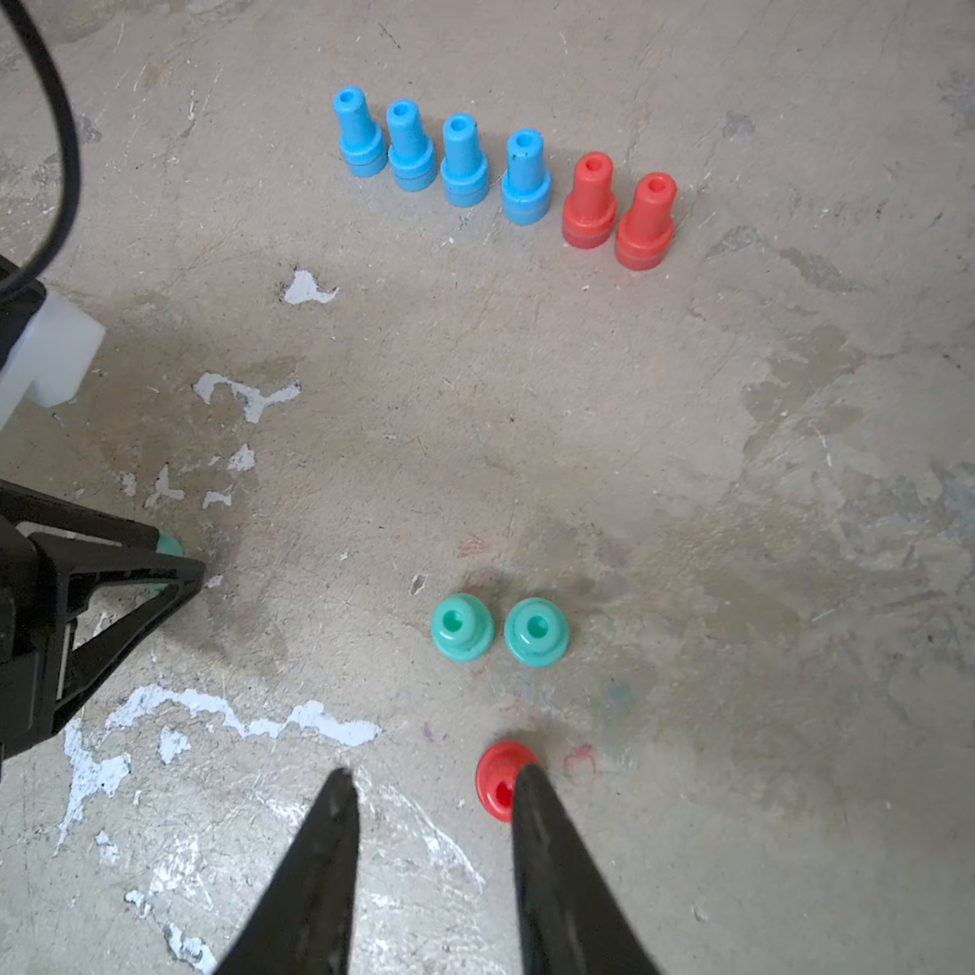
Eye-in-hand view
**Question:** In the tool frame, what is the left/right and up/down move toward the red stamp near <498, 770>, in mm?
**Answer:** Aligning the claw with the red stamp near <498, 770> in the tool frame takes 23 millimetres to the right and 82 millimetres down.

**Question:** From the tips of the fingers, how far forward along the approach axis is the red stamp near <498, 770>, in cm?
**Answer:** Depth-wise, along the approach, the red stamp near <498, 770> lies in front of the fingers by 6.9 centimetres.

